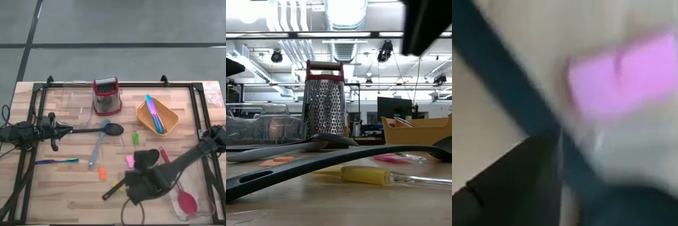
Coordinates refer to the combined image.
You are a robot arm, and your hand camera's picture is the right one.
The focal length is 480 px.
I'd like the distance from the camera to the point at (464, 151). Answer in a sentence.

I'd estimate 8.8 in.

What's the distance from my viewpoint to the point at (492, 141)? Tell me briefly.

Approximately 9.0 in.

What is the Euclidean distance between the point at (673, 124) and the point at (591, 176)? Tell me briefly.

Estimated: 2.1 in.

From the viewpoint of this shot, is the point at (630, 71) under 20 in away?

yes

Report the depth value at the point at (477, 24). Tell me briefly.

Roughly 8.5 in.

